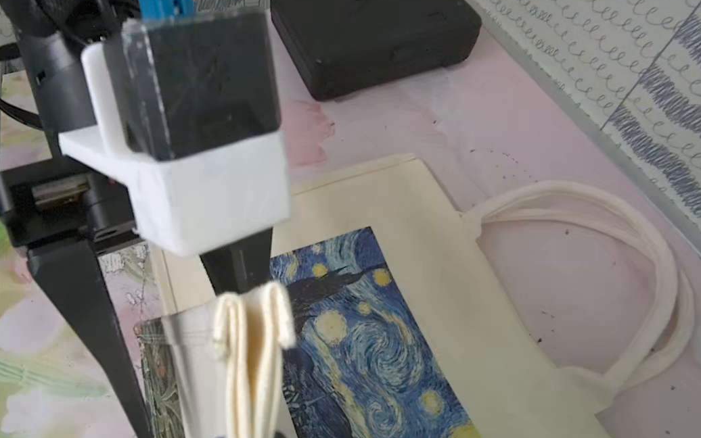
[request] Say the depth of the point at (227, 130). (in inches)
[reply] 3.5 inches
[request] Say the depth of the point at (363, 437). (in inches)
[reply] 15.8 inches
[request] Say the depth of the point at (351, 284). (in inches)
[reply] 18.3 inches
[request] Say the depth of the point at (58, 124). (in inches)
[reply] 6.1 inches
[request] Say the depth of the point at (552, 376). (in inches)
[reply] 18.0 inches
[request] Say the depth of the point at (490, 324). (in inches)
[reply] 18.8 inches
